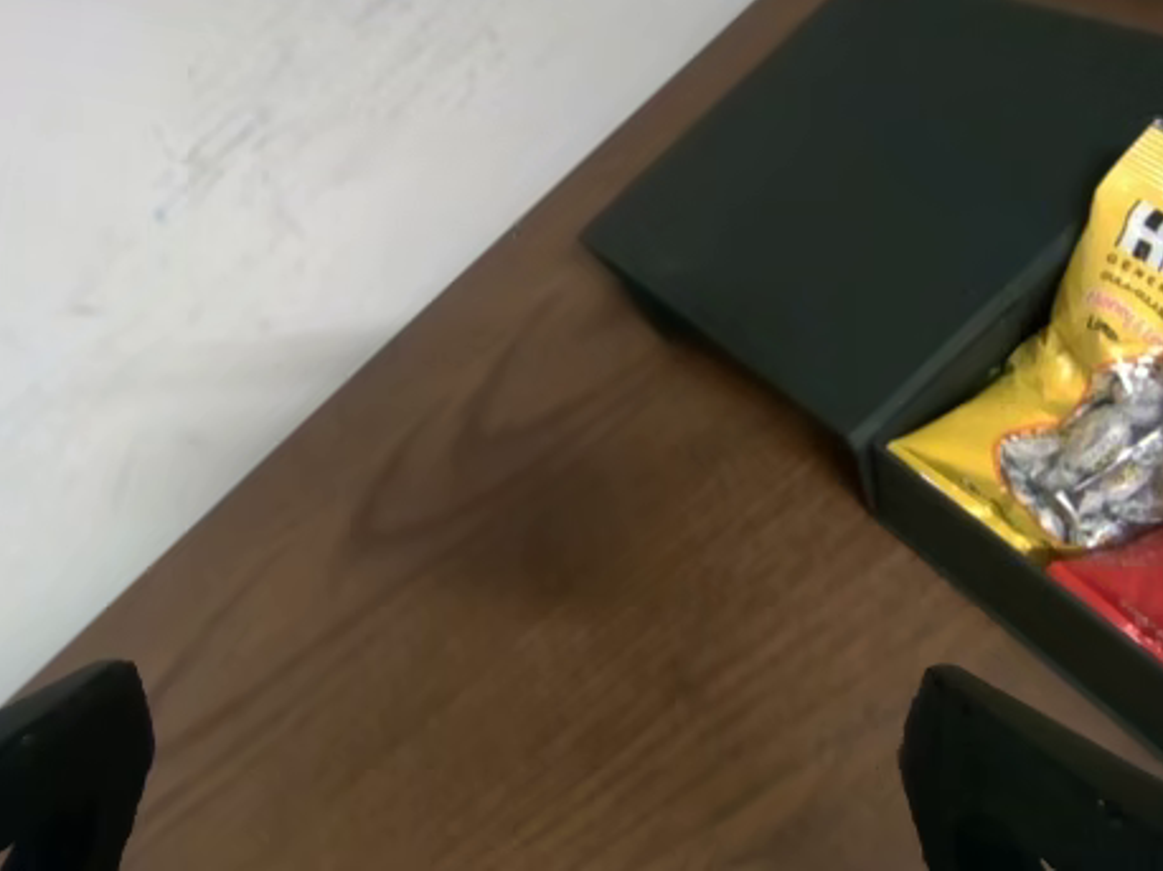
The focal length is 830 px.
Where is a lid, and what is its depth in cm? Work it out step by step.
Pixel: (877, 181)
Endpoints: (719, 347), (1066, 15)
Size in the image = √((1066 - 719)² + (347 - 15)²) = 480 px
True size ≈ 19.4 cm
Depth = focal length · true size / size in the image = 830 · 19.4 / 480 = 33.5 cm
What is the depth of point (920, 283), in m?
0.309
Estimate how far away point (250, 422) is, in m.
0.534
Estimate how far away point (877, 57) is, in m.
0.367
